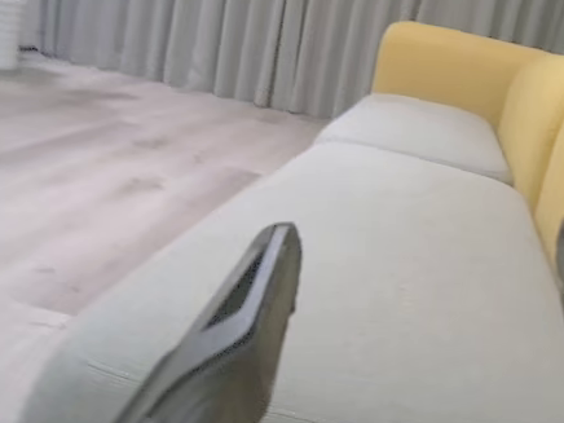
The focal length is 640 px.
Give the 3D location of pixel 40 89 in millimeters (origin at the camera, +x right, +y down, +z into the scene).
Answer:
(-1078, -560, 3186)

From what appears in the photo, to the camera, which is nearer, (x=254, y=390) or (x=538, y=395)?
(x=254, y=390)

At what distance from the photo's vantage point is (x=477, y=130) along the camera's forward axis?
2.21m

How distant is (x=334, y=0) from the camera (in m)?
3.54

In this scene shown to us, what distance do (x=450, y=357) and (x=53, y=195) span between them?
1517 millimetres

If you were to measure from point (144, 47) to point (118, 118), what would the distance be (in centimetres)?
111.7

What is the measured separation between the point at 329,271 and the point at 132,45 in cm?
338.7

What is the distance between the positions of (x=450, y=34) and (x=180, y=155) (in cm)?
129.6

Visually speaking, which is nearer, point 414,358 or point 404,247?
point 414,358

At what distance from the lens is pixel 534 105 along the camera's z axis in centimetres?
176.4

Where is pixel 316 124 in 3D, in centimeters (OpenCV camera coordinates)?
(19.3, -48.2, 358.1)

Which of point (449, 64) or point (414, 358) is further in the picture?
point (449, 64)

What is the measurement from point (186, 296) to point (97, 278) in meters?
0.86

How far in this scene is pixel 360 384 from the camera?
0.60 metres

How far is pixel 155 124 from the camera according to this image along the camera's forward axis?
293.7 centimetres

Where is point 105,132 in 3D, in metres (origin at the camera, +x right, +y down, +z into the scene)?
(-0.667, -0.309, 2.666)

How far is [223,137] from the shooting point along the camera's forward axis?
2.91 m

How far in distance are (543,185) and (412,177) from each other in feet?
1.25

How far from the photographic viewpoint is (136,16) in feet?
12.62

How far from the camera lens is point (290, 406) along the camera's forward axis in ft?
1.92

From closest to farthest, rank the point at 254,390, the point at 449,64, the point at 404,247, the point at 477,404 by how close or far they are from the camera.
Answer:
the point at 254,390 < the point at 477,404 < the point at 404,247 < the point at 449,64

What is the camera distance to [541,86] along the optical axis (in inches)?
70.53

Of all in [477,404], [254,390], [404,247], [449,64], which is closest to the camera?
[254,390]
